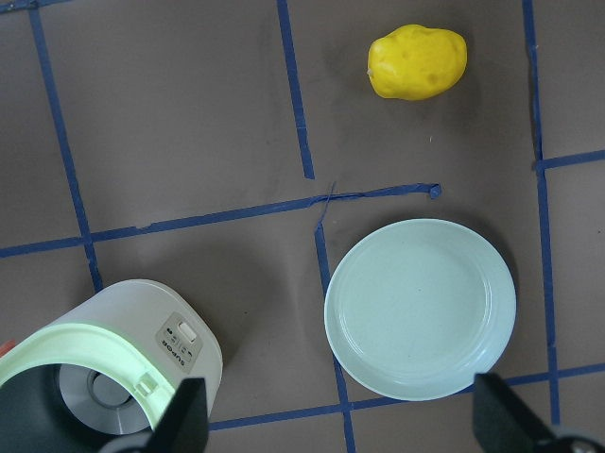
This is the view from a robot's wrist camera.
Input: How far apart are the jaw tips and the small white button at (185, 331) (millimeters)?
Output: 273 mm.
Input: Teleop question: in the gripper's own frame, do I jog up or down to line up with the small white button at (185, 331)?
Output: Down.
